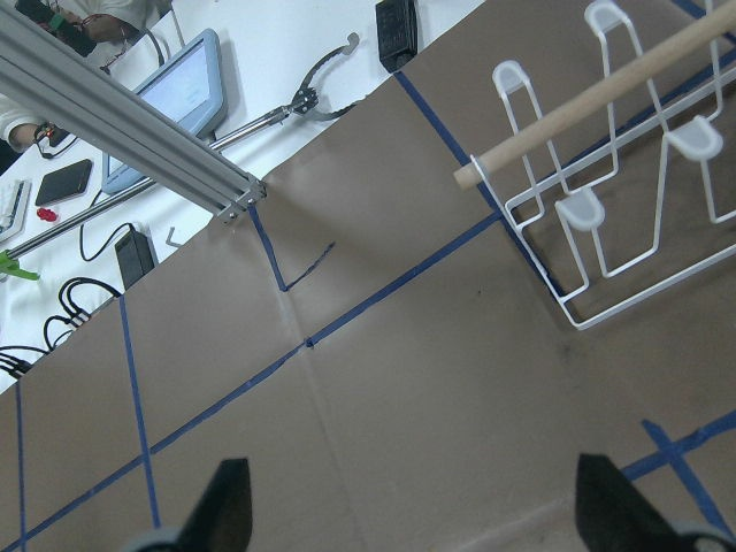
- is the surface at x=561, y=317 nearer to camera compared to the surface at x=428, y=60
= yes
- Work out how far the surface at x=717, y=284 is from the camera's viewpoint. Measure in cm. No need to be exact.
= 39
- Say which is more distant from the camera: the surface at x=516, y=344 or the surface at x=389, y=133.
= surface at x=389, y=133
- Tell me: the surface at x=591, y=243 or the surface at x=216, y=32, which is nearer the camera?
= surface at x=591, y=243
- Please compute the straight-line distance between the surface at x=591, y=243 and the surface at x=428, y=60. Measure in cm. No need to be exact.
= 29
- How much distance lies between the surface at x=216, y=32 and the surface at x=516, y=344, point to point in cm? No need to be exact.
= 84
